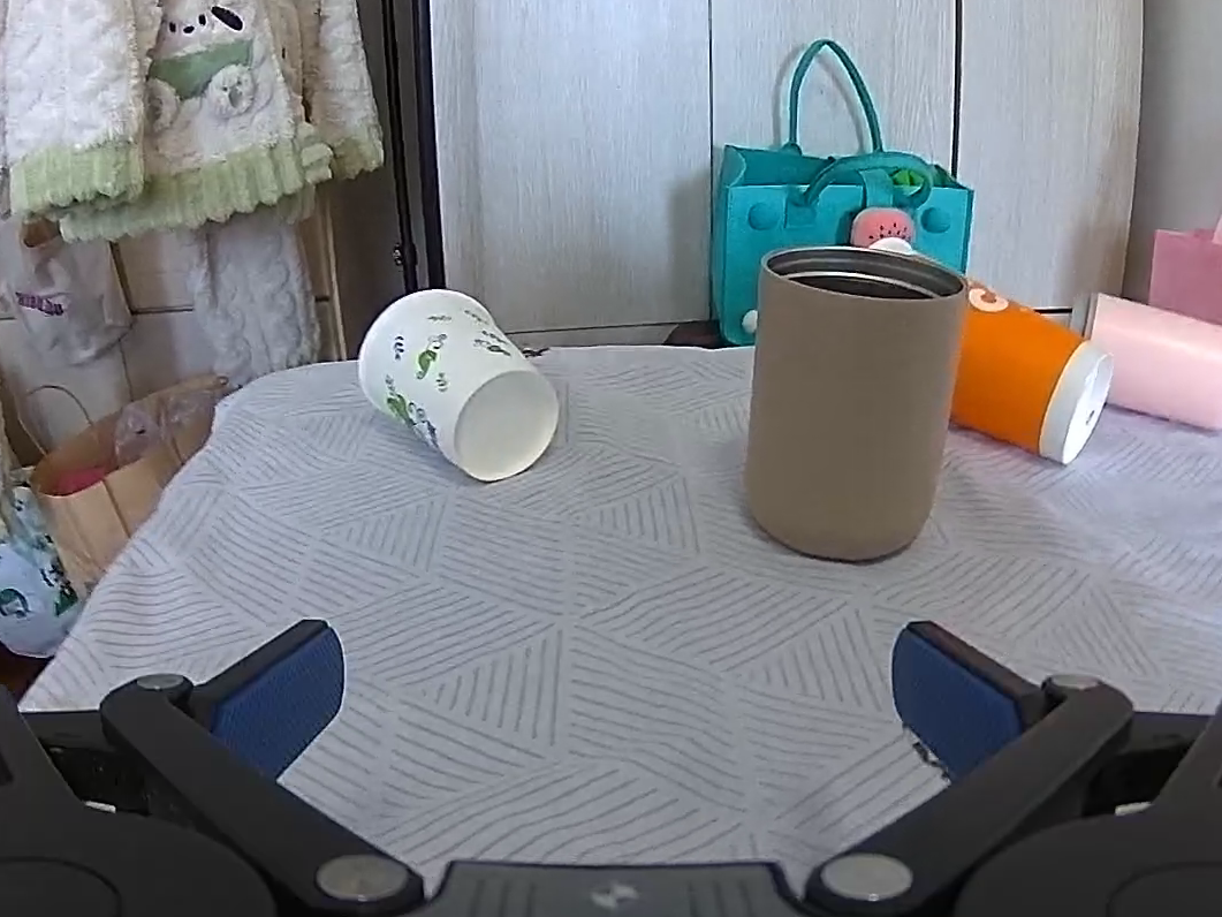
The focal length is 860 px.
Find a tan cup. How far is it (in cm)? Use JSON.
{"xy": [857, 327], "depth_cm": 26.9}
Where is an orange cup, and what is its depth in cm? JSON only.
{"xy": [1030, 379], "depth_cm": 36.8}
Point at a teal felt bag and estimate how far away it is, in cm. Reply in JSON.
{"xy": [780, 197], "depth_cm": 89.4}
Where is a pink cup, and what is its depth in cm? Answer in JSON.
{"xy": [1183, 369], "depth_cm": 40.1}
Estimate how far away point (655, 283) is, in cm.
112.5
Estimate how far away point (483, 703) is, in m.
0.246
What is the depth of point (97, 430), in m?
1.040
